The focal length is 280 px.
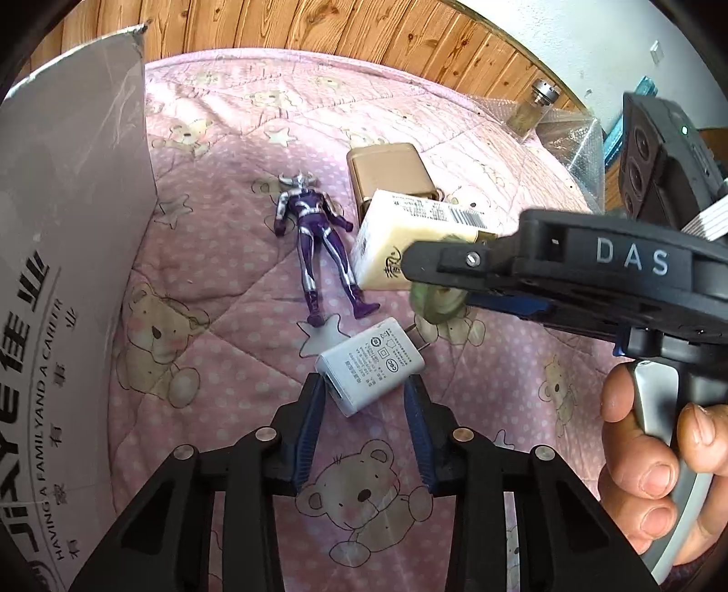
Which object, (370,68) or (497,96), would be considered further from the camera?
(497,96)

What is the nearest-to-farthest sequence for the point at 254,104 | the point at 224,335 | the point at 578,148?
the point at 224,335
the point at 254,104
the point at 578,148

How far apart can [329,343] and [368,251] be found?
50mm

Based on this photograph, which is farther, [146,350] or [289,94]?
[289,94]

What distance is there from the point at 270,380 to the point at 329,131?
23.2 cm

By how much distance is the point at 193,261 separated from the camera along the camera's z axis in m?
0.131

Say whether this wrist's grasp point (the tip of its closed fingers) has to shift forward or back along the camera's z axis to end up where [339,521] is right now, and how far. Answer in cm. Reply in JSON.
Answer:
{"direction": "back", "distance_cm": 3.0}

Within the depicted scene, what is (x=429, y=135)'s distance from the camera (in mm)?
301

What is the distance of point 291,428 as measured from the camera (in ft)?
0.267

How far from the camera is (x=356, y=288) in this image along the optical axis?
155 mm

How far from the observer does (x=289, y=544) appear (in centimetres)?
8.7

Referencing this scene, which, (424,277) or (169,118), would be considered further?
(169,118)

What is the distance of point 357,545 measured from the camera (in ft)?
0.317

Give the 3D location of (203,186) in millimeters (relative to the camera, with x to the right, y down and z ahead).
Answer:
(-110, -84, 155)

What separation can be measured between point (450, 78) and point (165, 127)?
21.92 inches

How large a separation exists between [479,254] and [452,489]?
3.04 inches

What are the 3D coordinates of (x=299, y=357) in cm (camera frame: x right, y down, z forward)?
(-3.1, 2.3, 13.1)

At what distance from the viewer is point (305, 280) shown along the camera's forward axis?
0.146m

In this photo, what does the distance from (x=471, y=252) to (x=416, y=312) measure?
48mm

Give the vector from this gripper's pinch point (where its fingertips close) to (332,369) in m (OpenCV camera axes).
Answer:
(-0.013, -0.009, -0.014)

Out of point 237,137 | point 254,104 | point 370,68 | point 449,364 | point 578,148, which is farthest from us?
point 578,148

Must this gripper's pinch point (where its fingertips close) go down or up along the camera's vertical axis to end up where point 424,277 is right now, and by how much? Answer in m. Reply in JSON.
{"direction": "up", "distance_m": 0.048}

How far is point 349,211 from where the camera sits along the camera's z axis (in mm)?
186

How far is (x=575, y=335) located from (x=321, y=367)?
25.0 centimetres

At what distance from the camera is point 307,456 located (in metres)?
0.078

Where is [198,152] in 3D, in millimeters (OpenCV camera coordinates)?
(-131, -123, 167)

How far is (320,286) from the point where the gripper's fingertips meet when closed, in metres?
0.057
